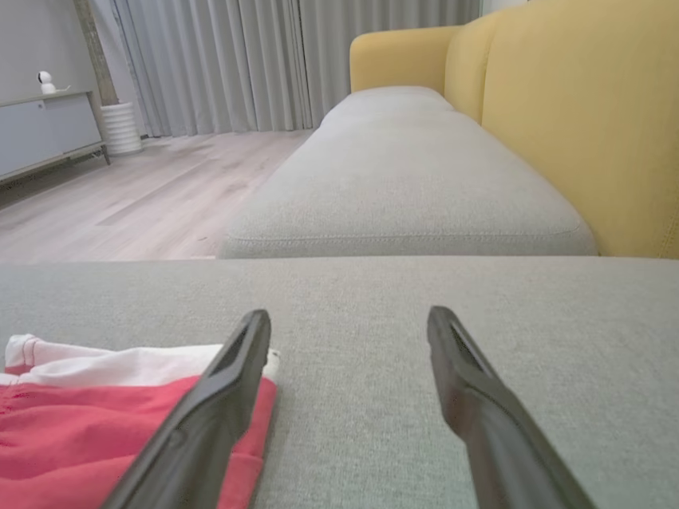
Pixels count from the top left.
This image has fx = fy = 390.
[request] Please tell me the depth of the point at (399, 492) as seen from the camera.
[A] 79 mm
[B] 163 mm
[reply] B
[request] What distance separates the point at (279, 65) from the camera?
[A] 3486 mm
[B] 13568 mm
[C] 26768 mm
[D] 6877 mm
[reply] A
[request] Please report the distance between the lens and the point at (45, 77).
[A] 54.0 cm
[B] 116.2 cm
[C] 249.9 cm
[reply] C
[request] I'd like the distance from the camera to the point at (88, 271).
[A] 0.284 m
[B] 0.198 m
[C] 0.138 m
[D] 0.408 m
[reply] D
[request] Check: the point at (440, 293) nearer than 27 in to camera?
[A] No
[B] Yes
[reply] B
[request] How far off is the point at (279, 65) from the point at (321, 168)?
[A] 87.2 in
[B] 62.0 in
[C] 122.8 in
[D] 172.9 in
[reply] C
